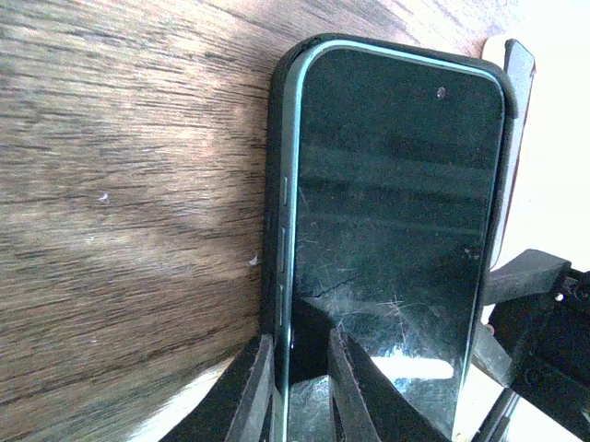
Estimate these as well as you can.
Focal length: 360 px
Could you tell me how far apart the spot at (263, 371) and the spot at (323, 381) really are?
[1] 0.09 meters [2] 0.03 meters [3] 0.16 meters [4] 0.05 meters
2

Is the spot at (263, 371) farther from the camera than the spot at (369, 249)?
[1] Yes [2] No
2

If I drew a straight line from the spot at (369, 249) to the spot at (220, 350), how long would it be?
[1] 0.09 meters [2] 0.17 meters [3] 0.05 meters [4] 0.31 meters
3

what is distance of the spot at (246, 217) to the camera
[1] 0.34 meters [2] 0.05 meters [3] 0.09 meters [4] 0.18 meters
3

